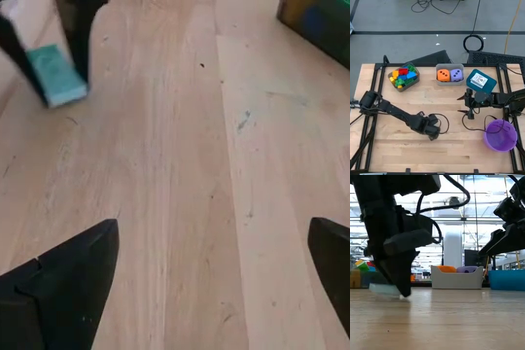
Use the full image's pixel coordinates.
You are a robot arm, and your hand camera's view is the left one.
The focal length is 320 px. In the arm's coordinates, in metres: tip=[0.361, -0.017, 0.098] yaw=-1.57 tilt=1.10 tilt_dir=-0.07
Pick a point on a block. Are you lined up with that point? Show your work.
Block: at (56, 76)
Spot straight below the gripper: (179, 319)
Gap right in the picture ≈ -0.103 m
Gap up in the picture ≈ 0.164 m
Picture right, in the arm's axes = (cos(yaw), sin(yaw)) = (cos(-1.57), sin(-1.57)) = (0.001, -1.000)
Picture up, in the arm's axes = (-sin(yaw), cos(yaw)) = (1.000, 0.001)
Move = gap right * picture right + gap up * picture up = -0.103 * (0.001, -1.000) + 0.164 * (1.000, 0.001) = (0.164, 0.103) m
Goal = tip + move = (0.361, -0.017) + (0.164, 0.103) = (0.525, 0.086) m
Length of the move = sqrt(0.164^2 + 0.103^2) = 0.194 m
Lined up (within 0.02 m)? 0.194 >= 0.02, so no
